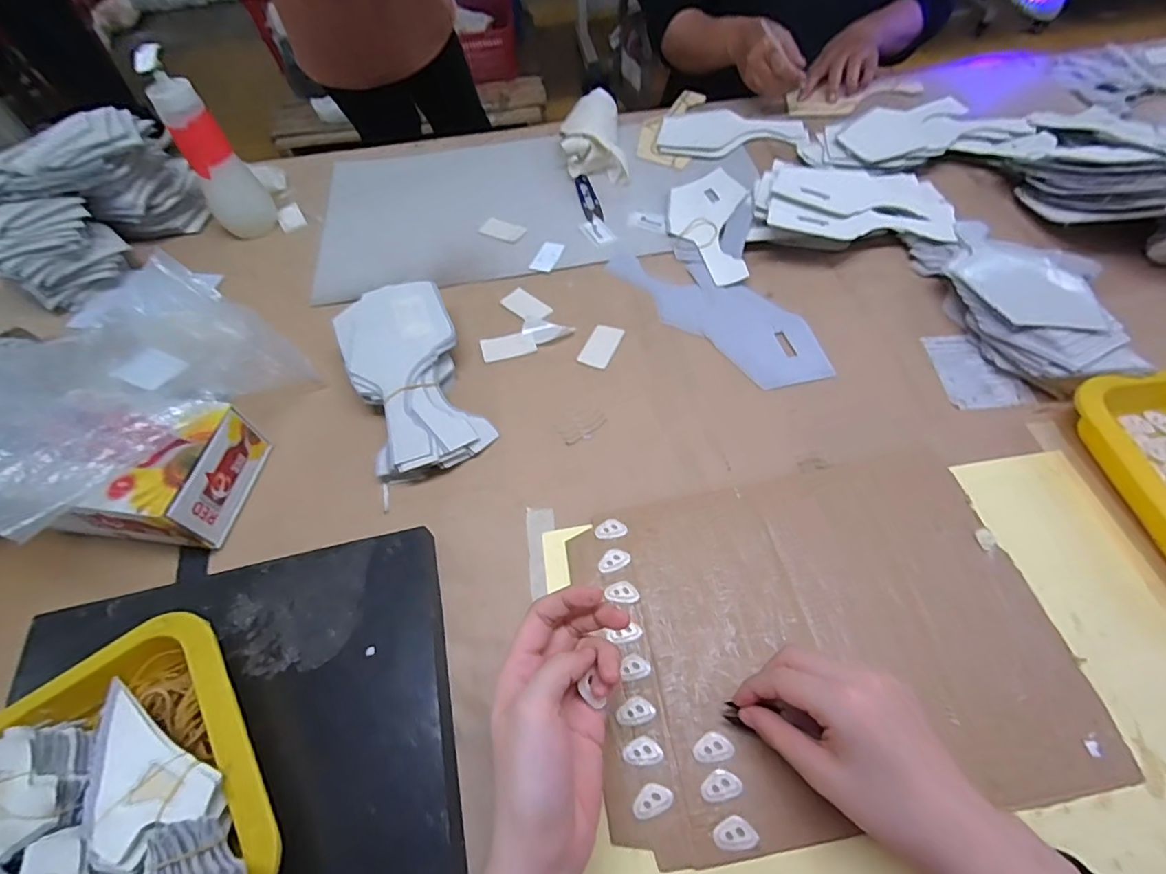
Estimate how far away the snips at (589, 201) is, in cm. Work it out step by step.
Edges: (583, 174), (602, 221)
True span ~ 6.5 cm
Apparent span = sqrt((602 - 583)**2 + (221 - 174)**2) = 51 px
Focal length ~ 530 px
Depth = focal length * true span / apparent span = 530 * 6.5 / 51 = 67.5 cm
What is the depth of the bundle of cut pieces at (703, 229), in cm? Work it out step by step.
Edges: (717, 167), (717, 286)
True span ~ 14.1 cm
Apparent span = 286 - 167 = 119 px
Depth = focal length * true span / apparent span = 530 * 14.1 / 119 = 62.8 cm
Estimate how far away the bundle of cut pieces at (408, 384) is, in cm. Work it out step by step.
Edges: (389, 285), (443, 469)
True span ~ 18.3 cm
Apparent span = sqrt((443 - 389)**2 + (469 - 285)**2) = 192 px
Depth = focal length * true span / apparent span = 530 * 18.3 / 192 = 50.5 cm
